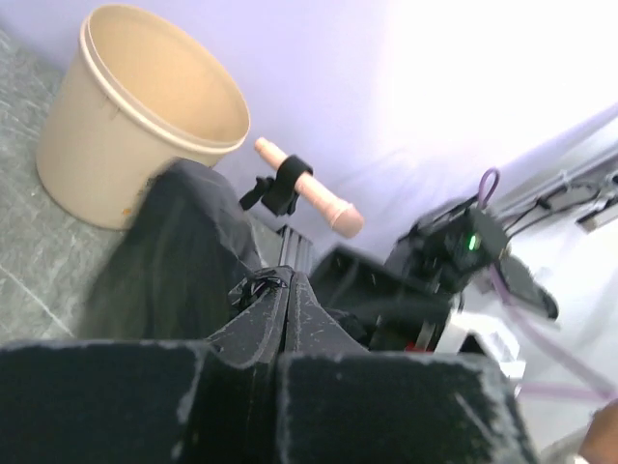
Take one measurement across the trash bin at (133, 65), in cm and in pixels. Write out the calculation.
Physical size ~ 30.2 cm
Edges: (39, 172), (205, 50)
Size in the image = sqrt((205 - 39)**2 + (172 - 50)**2) = 206 px
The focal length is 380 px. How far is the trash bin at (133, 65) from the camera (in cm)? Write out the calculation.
Distance = focal length * physical size / size in the image = 380 * 30.2 / 206 = 55.7 cm
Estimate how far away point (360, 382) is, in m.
0.032
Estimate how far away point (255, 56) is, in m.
0.685
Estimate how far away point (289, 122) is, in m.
0.763
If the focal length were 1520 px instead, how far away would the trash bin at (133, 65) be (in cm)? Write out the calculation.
Distance = focal length * physical size / size in the image = 1520 * 30.2 / 206 = 222.8 cm
